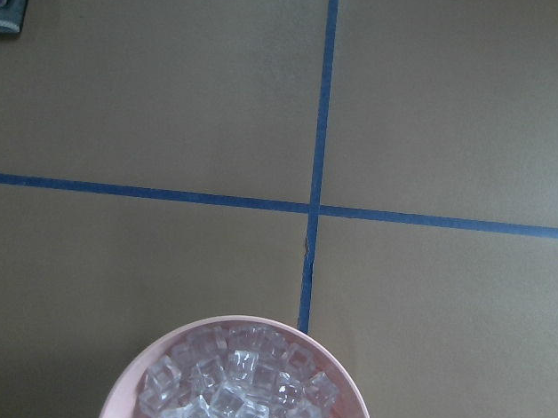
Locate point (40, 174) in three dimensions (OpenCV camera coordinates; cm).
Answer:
(-23.9, -3.5, 41.1)

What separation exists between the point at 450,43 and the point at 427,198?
170mm

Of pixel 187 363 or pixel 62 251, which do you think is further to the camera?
pixel 62 251

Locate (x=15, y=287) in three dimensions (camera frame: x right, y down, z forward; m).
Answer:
(-0.255, 0.077, 0.397)

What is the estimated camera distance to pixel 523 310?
1.323ft

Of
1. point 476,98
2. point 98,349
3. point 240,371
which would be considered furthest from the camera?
point 476,98

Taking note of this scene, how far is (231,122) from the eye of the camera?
42.0 cm

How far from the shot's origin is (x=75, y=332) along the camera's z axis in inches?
15.48

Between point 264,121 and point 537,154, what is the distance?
0.283 m

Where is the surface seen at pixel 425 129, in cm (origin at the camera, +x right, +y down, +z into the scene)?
(15.0, -8.2, 42.3)

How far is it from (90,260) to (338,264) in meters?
0.243

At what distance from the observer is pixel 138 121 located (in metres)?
0.419

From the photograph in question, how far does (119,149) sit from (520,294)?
0.425 metres

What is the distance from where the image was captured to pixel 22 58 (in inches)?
16.75

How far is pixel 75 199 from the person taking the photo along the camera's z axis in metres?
0.408

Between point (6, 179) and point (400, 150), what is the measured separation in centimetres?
39.7

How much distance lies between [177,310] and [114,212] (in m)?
0.115

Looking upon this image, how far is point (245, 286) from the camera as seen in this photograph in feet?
1.315

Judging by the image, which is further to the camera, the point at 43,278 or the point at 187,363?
the point at 43,278

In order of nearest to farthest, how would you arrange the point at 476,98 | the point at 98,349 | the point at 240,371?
the point at 240,371 → the point at 98,349 → the point at 476,98

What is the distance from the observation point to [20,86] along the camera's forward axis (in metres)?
0.422

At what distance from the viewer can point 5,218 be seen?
1.329 feet

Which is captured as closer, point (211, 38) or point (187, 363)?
point (187, 363)
